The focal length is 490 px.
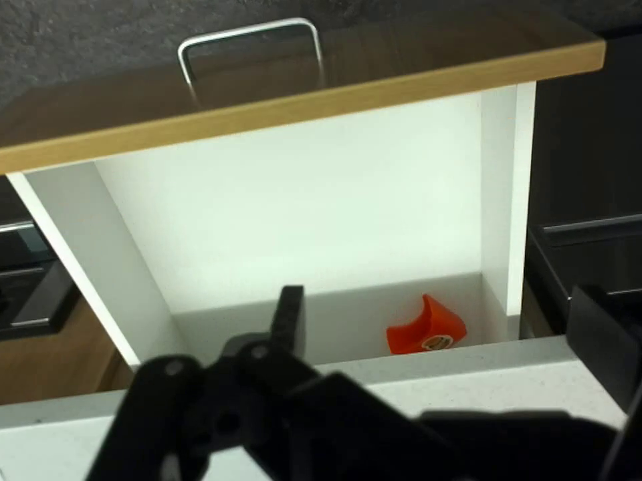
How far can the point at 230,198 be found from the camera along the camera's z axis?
1.646 feet

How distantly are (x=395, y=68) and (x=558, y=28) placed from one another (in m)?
0.114

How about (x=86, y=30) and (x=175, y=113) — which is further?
(x=86, y=30)

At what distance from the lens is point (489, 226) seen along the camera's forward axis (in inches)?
18.79

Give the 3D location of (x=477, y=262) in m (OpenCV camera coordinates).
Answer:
(0.174, 0.025, 0.538)

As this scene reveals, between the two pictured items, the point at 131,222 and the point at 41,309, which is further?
the point at 41,309

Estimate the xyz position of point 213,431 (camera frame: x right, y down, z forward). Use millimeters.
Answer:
(-25, 44, 115)

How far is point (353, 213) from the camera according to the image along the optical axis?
0.510 m

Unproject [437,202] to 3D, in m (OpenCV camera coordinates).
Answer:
(0.119, -0.039, 0.500)

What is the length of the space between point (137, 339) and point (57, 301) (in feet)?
0.511

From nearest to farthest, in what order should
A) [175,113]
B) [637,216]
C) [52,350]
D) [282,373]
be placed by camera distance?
[282,373], [175,113], [637,216], [52,350]

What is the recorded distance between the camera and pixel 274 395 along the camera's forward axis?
0.329 feet

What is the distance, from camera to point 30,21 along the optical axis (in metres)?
1.092

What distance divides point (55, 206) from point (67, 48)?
886 millimetres

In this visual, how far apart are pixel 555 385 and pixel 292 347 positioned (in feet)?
1.209

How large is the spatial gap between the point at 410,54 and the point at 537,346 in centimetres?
26.4

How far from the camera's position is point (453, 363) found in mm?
417

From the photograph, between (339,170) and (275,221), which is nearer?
(339,170)

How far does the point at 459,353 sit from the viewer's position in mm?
424

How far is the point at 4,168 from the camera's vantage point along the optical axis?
342 mm

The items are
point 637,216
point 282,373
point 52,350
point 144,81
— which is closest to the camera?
point 282,373

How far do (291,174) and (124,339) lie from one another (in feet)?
0.751

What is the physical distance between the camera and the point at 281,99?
0.314 metres
